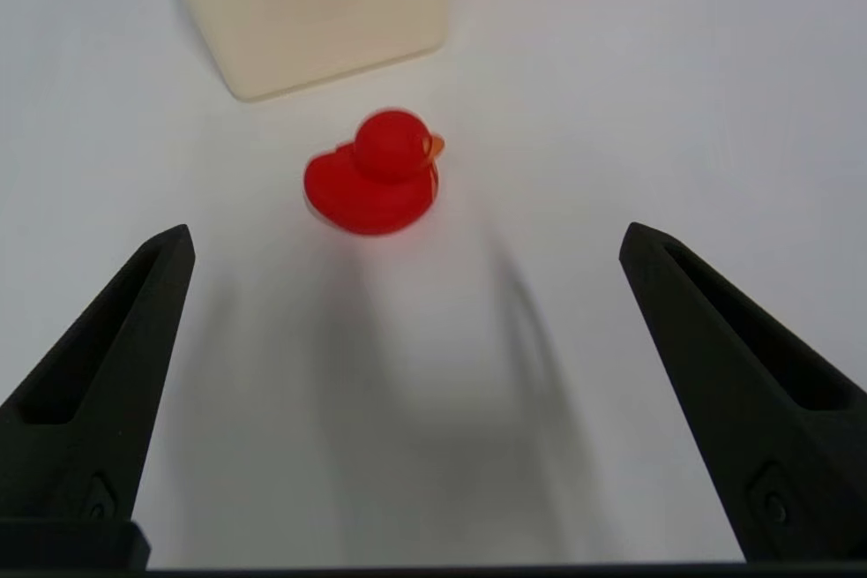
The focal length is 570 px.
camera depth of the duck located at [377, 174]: 0.210 meters.
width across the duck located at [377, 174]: 0.053 meters.
